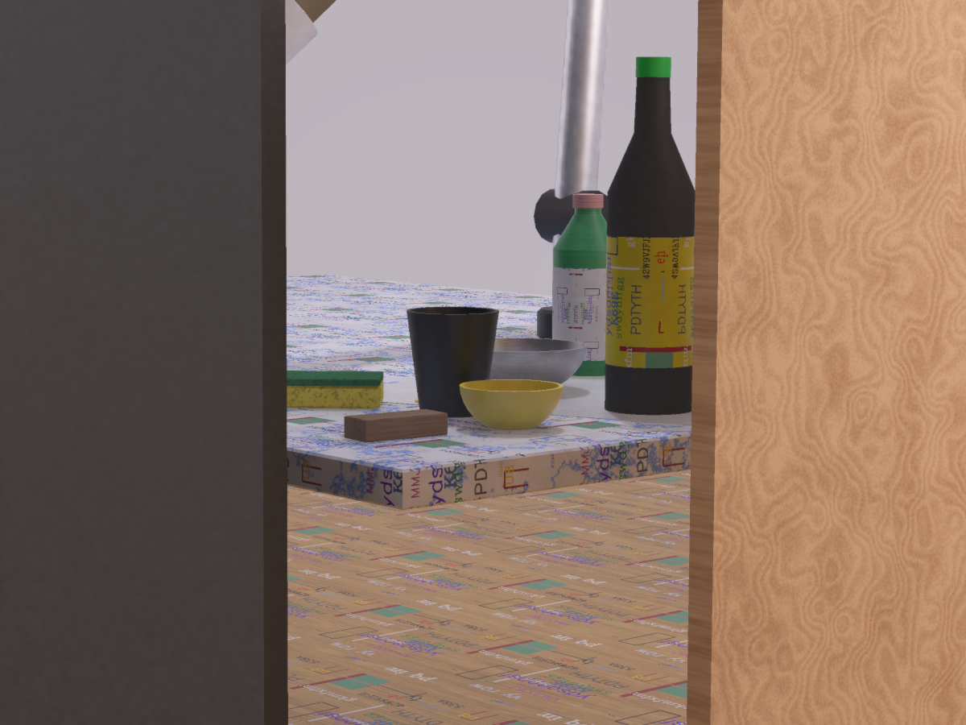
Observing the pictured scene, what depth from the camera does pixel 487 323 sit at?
1882 millimetres

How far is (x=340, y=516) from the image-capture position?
16.689ft

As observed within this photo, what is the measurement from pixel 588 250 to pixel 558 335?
0.090 m

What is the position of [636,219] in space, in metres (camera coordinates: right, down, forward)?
(0.129, -0.120, 1.893)

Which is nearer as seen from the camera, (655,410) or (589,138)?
(655,410)

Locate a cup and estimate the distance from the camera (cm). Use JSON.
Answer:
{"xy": [450, 353], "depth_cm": 187.4}

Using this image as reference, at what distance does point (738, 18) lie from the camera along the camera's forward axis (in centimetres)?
134.2

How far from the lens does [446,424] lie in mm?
1784

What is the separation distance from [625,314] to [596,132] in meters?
0.657

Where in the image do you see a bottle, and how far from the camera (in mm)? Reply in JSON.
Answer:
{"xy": [582, 283], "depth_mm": 2181}

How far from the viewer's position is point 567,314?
219.0 centimetres

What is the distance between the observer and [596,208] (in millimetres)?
2194

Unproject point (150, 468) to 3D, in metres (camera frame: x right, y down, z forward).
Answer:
(-0.239, 0.076, 1.620)

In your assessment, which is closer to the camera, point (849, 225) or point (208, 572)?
point (849, 225)

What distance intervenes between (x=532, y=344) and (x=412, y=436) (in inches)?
15.14

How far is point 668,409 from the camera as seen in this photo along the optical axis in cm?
191.0

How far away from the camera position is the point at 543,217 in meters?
2.540

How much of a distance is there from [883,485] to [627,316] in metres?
0.471

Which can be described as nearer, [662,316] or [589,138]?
[662,316]
